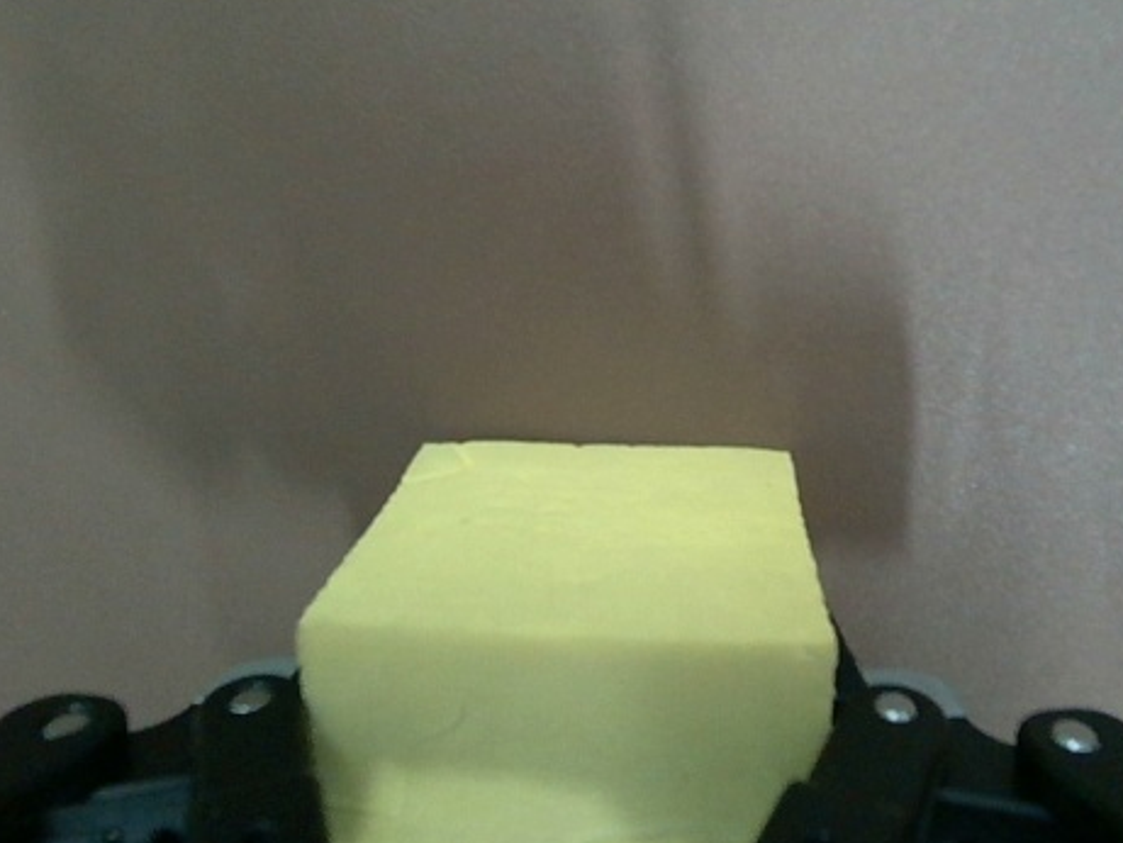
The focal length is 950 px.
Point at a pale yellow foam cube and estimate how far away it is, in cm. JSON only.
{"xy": [566, 654], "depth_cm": 11.1}
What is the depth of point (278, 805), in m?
0.087
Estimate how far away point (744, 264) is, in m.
0.155
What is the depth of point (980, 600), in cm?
16.1
